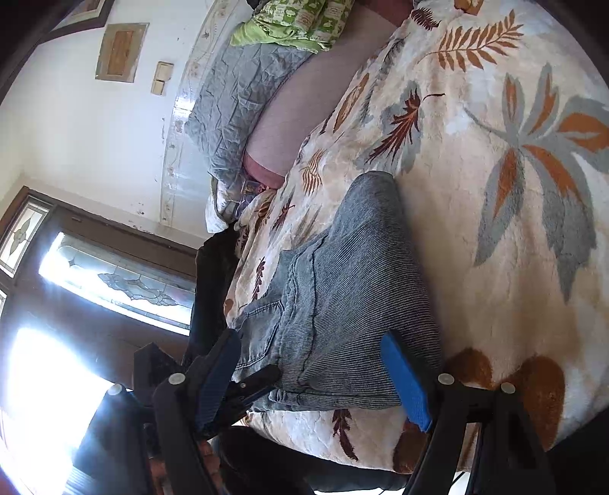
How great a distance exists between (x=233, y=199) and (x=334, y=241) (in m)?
0.772

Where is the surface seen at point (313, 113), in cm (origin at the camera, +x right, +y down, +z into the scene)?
(1.5, -44.1, 56.2)

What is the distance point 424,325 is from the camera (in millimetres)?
113

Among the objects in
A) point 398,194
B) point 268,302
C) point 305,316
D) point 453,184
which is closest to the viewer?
point 453,184

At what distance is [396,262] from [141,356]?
0.824 ft

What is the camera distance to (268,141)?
66.4 cm

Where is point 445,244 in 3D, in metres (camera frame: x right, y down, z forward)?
(0.089, -0.016, 0.133)

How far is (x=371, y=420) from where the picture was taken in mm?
143

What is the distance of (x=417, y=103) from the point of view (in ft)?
0.644

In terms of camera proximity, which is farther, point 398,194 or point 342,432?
point 398,194

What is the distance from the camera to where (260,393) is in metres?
0.211

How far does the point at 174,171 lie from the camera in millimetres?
1051

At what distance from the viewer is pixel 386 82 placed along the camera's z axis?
0.879 ft

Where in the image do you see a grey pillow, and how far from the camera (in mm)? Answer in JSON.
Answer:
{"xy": [236, 107], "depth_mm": 561}

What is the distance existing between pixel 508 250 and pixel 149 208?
5.519ft

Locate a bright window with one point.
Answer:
[114, 282]

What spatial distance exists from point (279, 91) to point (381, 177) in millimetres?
574

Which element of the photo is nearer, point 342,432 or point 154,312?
point 342,432

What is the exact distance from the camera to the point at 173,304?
124.9cm
